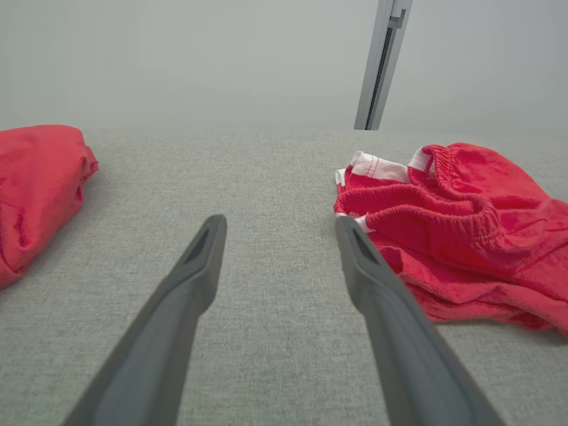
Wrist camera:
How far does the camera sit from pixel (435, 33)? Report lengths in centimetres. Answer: 58.0 cm
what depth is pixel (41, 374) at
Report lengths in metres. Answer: 0.146 m
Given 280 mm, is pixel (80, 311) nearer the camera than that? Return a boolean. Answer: True
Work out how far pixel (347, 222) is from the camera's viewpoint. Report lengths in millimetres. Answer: 100 mm
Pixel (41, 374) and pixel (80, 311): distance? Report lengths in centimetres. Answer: 3.5 cm
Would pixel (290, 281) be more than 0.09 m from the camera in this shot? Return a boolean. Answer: True
